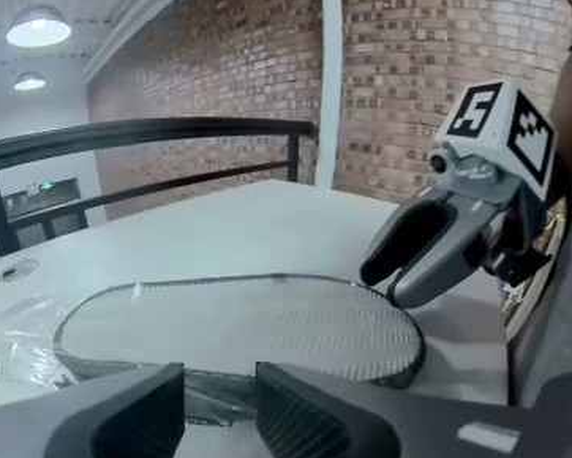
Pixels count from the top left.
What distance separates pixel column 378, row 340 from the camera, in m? ~0.161 m
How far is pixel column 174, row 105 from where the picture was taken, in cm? ~213.8 cm
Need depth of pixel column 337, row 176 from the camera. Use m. ~1.473 m
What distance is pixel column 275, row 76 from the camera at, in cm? ~148.6 cm
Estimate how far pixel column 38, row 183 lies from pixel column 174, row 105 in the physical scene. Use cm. ~383.9 cm
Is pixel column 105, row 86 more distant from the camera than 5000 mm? No
